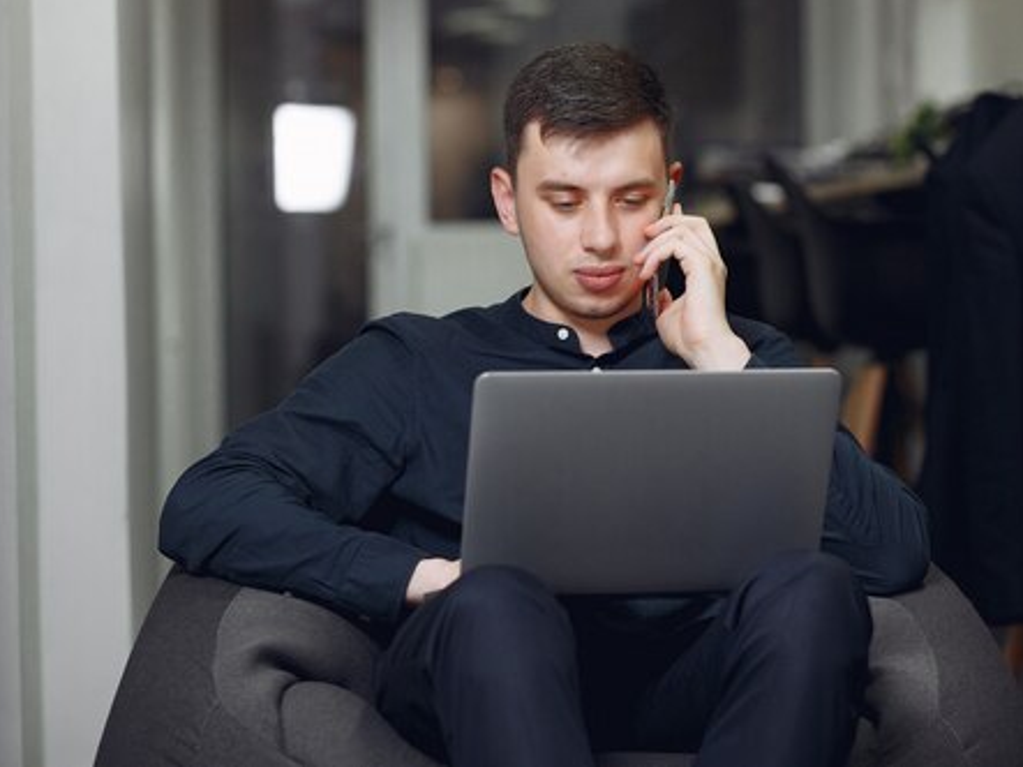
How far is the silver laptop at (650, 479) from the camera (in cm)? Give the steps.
Endpoints: (466, 480), (830, 475)
Physical size ≈ 31.8 cm
Size in the image = √((830 − 466)² + (480 − 475)²) = 364 px
Focal length ≈ 1860 px
Distance from the camera = focal length × physical size / size in the image = 1860 × 31.8 / 364 = 162.5 cm
